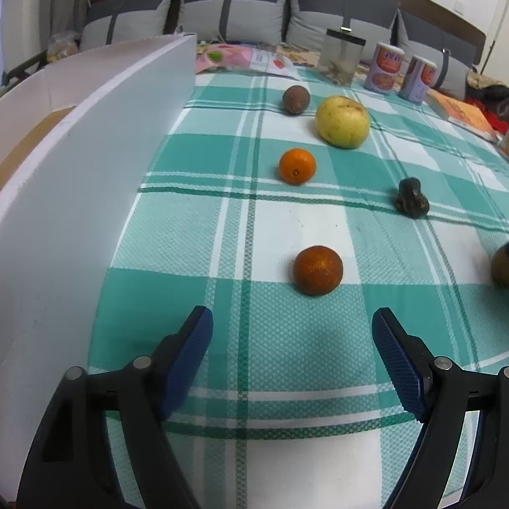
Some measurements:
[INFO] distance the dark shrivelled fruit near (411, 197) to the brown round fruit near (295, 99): 0.201 m
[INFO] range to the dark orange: 0.152 m
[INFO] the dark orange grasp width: 0.032 m
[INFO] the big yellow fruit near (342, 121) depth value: 0.258 m
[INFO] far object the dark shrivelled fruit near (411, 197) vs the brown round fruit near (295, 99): the brown round fruit
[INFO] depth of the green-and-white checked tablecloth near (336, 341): 0.149 m
